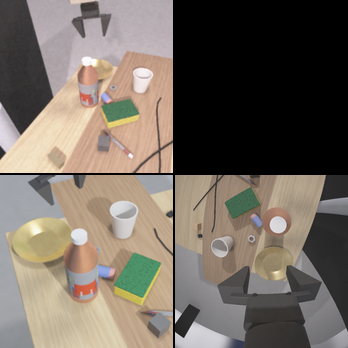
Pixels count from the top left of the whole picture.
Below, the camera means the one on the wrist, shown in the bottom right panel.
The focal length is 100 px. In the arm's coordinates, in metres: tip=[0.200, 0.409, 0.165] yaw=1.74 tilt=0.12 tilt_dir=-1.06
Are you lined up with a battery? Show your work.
Battery: pixel (256, 220)
Spot straight below the gripper: (270, 235)
Error right in the picture ≈ -0.051 m
Error up in the picture ≈ 0.060 m
Picture right, in the arm's axes = (cos(yaw), sin(yaw)) = (cos(1.74), sin(1.74)) = (-0.168, 0.986)
Picture up, in the arm's axes = (-sin(yaw), cos(yaw)) = (-0.986, -0.168)
Move = error right × picture right + error up × picture up = -0.051 × (-0.168, 0.986) + 0.060 × (-0.986, -0.168) = (-0.051, -0.060) m
Target = tip + move = (0.200, 0.409) + (-0.051, -0.060) = (0.149, 0.349) m
Length of the move = √((-0.051)² + (-0.060)²) = 0.079 m
Lined up (within 0.02 m)? 0.079 ≥ 0.02, so no
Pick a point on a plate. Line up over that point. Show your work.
Plate: pixel (272, 263)
Spot straight below the gripper: (270, 235)
Error right in the picture ≈ 0.011 m
Error up in the picture ≈ -0.116 m
Picture right, in the arm's axes = (cos(yaw), sin(yaw)) = (cos(1.74), sin(1.74)) = (-0.168, 0.986)
Picture up, in the arm's axes = (-sin(yaw), cos(yaw)) = (-0.986, -0.168)
Move = error right × picture right + error up × picture up = 0.011 × (-0.168, 0.986) + (-0.116) × (-0.986, -0.168) = (0.113, 0.030) m
Target = tip + move = (0.200, 0.409) + (0.113, 0.030) = (0.313, 0.439) m
Length of the move = √(0.113² + 0.030²) = 0.117 m
Lined up before moving (within 0.02 m)? 0.117 ≥ 0.02, so no
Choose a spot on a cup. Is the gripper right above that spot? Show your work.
Cup: pixel (221, 246)
Spot straight below the gripper: (270, 235)
Error right in the picture ≈ -0.198 m
Error up in the picture ≈ -0.039 m
Picture right, in the arm's axes = (cos(yaw), sin(yaw)) = (cos(1.74), sin(1.74)) = (-0.168, 0.986)
Picture up, in the arm's axes = (-sin(yaw), cos(yaw)) = (-0.986, -0.168)
Move = error right × picture right + error up × picture up = -0.198 × (-0.168, 0.986) + (-0.039) × (-0.986, -0.168) = (0.072, -0.189) m
Target = tip + move = (0.200, 0.409) + (0.072, -0.189) = (0.272, 0.220) m
Length of the move = √(0.072² + (-0.189)²) = 0.202 m
Lined up (within 0.02 m)? 0.202 ≥ 0.02, so no
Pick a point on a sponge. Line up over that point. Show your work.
Sponge: pixel (242, 203)
Spot straight below the gripper: (270, 235)
Error right in the picture ≈ -0.093 m
Error up in the picture ≈ 0.121 m
Picture right, in the arm's axes = (cos(yaw), sin(yaw)) = (cos(1.74), sin(1.74)) = (-0.168, 0.986)
Picture up, in the arm's axes = (-sin(yaw), cos(yaw)) = (-0.986, -0.168)
Move = error right × picture right + error up × picture up = -0.093 × (-0.168, 0.986) + 0.121 × (-0.986, -0.168) = (-0.104, -0.112) m
Target = tip + move = (0.200, 0.409) + (-0.104, -0.112) = (0.096, 0.297) m
Length of the move = √((-0.104)² + (-0.112)²) = 0.153 m
Lined up before moving (within 0.02 m)? 0.153 ≥ 0.02, so no
